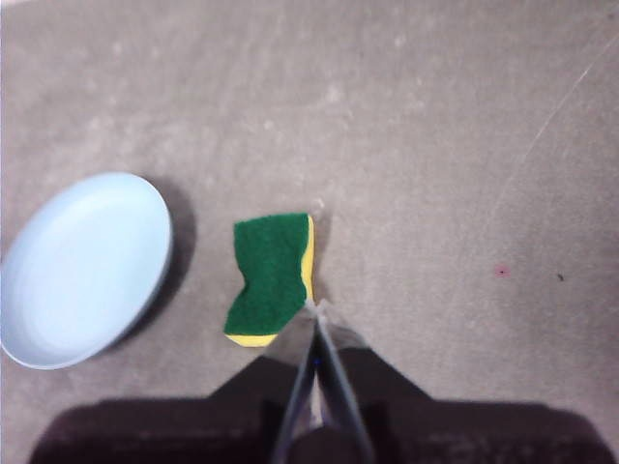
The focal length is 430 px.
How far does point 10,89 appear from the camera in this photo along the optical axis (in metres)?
0.666

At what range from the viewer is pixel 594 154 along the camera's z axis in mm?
335

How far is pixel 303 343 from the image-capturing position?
4.05 inches

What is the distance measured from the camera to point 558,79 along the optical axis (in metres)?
0.374

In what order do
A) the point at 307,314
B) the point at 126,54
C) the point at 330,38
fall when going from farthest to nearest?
1. the point at 126,54
2. the point at 330,38
3. the point at 307,314

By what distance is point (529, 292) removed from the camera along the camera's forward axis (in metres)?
0.307

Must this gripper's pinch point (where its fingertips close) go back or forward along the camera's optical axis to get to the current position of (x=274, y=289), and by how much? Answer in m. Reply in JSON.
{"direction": "forward", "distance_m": 0.198}

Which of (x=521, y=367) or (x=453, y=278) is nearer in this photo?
(x=521, y=367)

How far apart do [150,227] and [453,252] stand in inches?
11.41

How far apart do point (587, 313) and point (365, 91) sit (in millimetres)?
278

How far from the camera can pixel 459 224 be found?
344 mm

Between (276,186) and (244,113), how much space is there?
0.111 meters

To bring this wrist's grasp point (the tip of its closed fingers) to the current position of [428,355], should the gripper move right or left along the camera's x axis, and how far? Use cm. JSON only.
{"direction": "right", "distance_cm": 7.9}

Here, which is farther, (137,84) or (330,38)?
(137,84)

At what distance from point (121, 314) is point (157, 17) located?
445mm

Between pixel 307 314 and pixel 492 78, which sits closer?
pixel 307 314

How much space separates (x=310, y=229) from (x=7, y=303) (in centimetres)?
30.8

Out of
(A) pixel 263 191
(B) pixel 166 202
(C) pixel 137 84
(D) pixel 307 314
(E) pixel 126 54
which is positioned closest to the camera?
(D) pixel 307 314

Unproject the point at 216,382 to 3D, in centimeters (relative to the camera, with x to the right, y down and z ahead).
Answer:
(-8.1, 12.2, 35.0)

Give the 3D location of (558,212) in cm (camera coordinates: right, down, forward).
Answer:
(17.9, -1.4, 32.5)

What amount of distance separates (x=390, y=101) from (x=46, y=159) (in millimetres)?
435

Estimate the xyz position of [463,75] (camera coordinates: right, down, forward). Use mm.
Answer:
(136, -144, 407)

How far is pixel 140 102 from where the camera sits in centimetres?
54.5

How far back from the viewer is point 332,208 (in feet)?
1.275

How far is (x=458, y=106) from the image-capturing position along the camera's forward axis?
0.394 m

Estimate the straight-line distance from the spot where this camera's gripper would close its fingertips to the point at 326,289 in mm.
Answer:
224

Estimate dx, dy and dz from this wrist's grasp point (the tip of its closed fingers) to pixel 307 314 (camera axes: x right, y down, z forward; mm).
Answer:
(-3, -2, -12)
